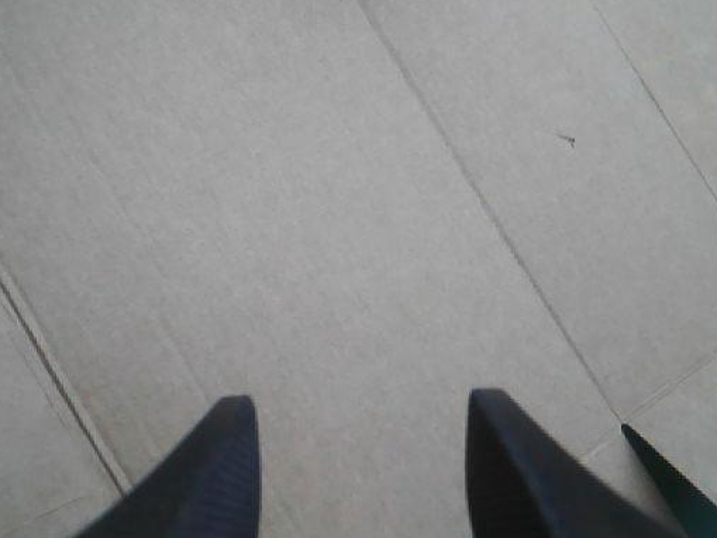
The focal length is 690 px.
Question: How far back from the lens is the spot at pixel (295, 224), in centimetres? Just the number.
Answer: 26.8

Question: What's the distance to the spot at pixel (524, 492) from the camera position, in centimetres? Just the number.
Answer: 8.6

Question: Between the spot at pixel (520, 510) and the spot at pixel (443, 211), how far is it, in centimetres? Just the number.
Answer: 20.9

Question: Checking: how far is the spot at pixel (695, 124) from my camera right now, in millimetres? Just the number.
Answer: 342

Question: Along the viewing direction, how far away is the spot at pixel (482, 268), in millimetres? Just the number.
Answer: 290

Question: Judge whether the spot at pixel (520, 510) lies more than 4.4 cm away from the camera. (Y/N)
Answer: Y.

